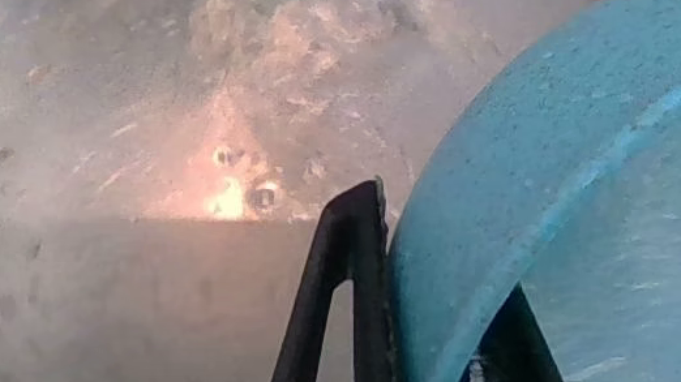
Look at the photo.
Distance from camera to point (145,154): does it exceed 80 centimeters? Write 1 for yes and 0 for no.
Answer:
0
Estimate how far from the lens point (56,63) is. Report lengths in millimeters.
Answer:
Its depth is about 321 millimeters.
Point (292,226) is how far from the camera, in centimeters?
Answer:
36.6 centimeters.
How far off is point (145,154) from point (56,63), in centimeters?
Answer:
4.8 centimeters or so.
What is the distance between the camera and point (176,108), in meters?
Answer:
Somewhere near 0.340 meters.
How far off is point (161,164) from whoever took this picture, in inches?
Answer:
13.5 inches from the camera.
